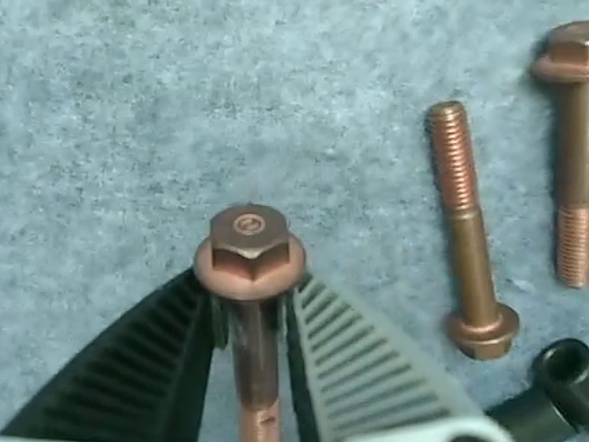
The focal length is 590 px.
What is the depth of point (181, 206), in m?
0.167
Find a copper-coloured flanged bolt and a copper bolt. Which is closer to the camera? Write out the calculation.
Copper-coloured flanged bolt: pixel (482, 328), depth: about 16.6 cm
Copper bolt: pixel (251, 260), depth: about 11.0 cm
Compare the depths: 11.0 < 16.6
Closer to the camera: copper bolt
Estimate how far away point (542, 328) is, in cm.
18.2
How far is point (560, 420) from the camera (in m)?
0.176
